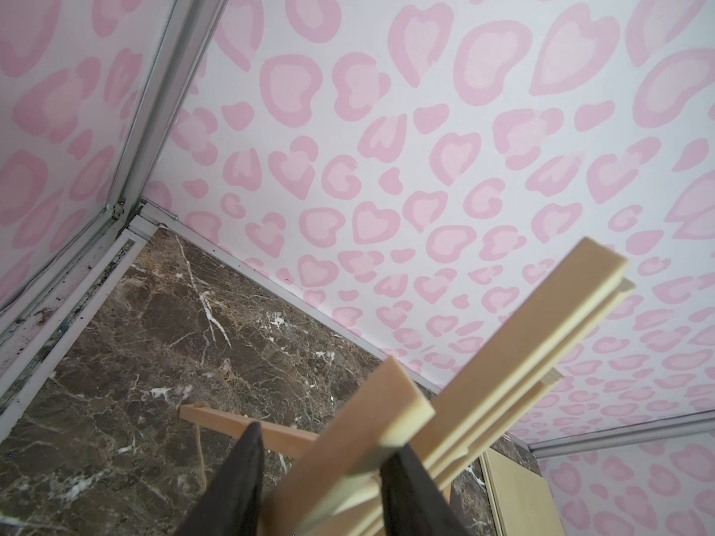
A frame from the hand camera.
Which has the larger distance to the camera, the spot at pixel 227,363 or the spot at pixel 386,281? The spot at pixel 386,281.
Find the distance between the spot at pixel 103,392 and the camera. Approx. 264mm.
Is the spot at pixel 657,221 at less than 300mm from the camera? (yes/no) No.
